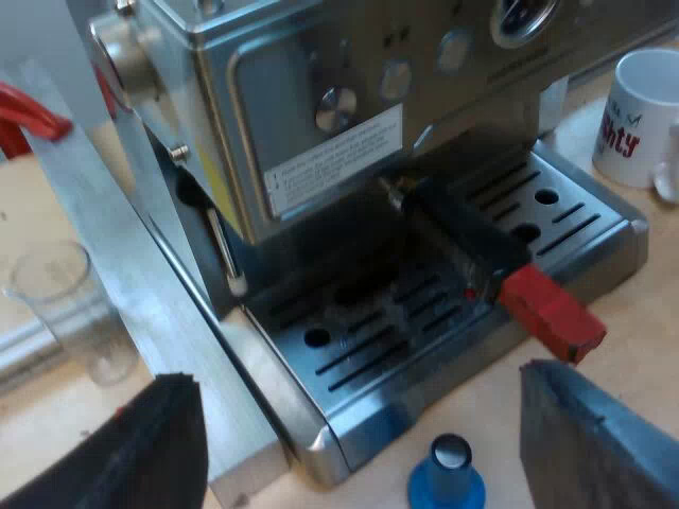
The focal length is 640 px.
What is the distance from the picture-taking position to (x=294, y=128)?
0.834 feet

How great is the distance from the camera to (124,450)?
0.284ft

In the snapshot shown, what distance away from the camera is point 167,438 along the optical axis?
0.316 feet

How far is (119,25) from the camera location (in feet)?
0.901

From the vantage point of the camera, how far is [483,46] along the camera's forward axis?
11.34 inches

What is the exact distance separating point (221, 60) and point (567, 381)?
16.7 centimetres

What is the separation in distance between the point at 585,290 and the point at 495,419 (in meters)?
0.123

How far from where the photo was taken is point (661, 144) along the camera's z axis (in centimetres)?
55.7

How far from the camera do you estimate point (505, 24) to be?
288mm

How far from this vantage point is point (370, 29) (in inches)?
9.68

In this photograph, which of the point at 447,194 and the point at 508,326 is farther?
the point at 508,326

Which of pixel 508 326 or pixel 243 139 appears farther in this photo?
pixel 508 326

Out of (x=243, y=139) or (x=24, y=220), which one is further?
(x=24, y=220)

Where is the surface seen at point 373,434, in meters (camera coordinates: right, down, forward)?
(0.017, 0.110, 0.432)

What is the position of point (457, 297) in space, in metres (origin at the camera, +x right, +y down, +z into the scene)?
(0.080, 0.019, 0.469)

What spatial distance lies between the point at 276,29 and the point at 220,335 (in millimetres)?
288

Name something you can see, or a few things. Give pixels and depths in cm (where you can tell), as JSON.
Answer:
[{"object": "drip tray", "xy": [371, 366], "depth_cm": 43.8}, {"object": "measuring glass", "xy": [70, 309]}, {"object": "blue tamper", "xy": [448, 474], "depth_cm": 37.8}, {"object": "white mug", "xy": [642, 117], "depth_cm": 54.6}, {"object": "espresso machine", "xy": [318, 117], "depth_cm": 25.7}, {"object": "aluminium rail", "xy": [138, 276], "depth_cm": 51.0}]

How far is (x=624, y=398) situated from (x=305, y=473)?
9.34 inches
